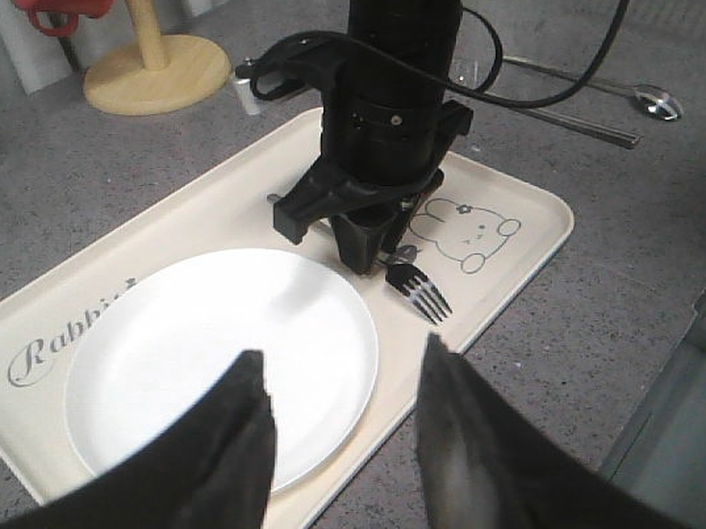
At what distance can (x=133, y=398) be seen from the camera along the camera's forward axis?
1.258 feet

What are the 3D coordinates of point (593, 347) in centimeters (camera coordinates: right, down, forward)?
(14.7, 5.0, 39.7)

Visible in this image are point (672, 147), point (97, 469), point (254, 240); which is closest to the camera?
point (97, 469)

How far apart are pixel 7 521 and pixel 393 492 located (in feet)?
0.97

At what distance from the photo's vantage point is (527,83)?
2.036ft

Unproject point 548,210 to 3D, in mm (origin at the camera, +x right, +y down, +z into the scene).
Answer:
(146, -40, 480)

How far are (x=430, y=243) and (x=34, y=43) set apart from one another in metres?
0.47

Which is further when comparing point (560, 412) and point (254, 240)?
point (254, 240)

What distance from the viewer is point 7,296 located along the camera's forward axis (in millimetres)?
460

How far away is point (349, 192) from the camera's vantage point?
35.6 centimetres

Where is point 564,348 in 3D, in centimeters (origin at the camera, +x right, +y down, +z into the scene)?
(12.9, 5.1, 39.8)

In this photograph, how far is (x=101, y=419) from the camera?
1.214ft

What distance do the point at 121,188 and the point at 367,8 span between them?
1.038 feet

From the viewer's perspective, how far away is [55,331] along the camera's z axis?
431mm

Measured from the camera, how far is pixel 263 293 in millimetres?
435

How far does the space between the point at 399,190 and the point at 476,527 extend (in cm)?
29.7

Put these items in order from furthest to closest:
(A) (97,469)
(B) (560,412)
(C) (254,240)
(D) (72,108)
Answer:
(D) (72,108)
(C) (254,240)
(B) (560,412)
(A) (97,469)

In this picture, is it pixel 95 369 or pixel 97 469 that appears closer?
pixel 97 469

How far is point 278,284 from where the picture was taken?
1.431 ft

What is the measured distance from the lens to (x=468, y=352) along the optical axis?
1.312ft

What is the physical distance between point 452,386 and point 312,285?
327 mm

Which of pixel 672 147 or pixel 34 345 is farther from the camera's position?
pixel 672 147

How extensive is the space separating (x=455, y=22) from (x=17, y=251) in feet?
1.21
